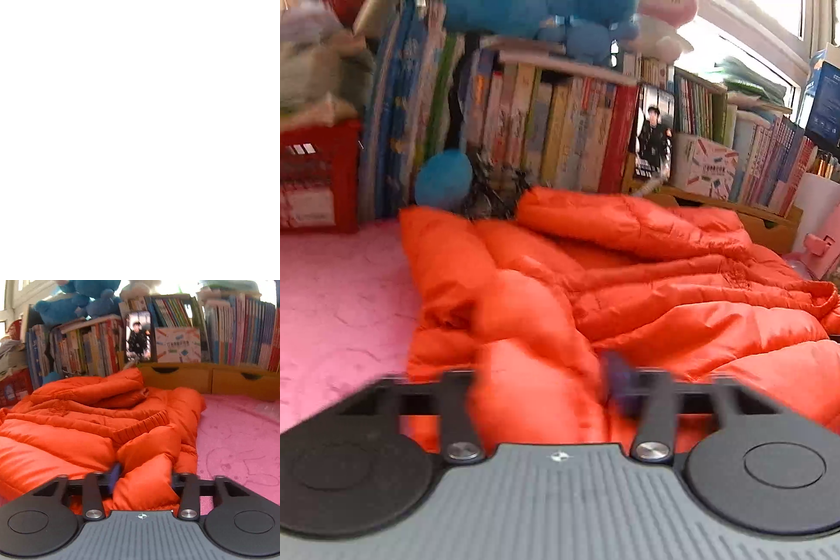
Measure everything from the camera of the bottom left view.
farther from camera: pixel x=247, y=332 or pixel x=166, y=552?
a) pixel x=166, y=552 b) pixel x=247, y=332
b

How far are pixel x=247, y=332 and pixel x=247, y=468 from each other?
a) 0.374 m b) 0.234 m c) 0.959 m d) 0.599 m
a

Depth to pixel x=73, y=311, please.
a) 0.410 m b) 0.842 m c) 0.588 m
a

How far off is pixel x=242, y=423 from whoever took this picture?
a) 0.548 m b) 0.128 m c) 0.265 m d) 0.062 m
c

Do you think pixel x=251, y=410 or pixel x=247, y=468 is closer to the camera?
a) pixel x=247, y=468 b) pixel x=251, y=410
a

